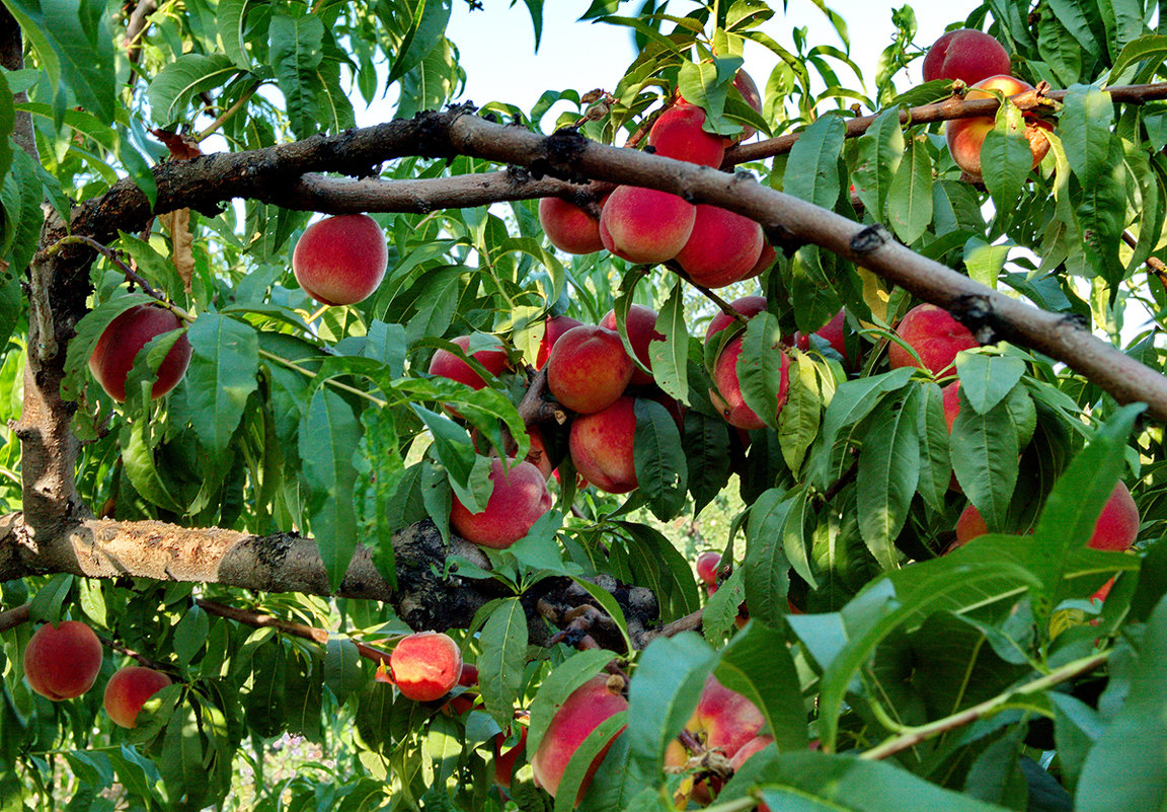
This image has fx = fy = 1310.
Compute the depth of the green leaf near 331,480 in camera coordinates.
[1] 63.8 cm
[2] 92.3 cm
2
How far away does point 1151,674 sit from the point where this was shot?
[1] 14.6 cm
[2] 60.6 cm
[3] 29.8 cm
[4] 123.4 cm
2
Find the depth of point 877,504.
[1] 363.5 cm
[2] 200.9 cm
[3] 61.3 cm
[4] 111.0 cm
4
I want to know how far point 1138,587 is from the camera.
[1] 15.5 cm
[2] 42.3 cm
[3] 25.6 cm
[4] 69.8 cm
4
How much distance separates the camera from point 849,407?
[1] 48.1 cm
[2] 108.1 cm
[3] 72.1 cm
2
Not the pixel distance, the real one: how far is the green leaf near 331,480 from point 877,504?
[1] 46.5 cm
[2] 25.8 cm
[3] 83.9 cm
1
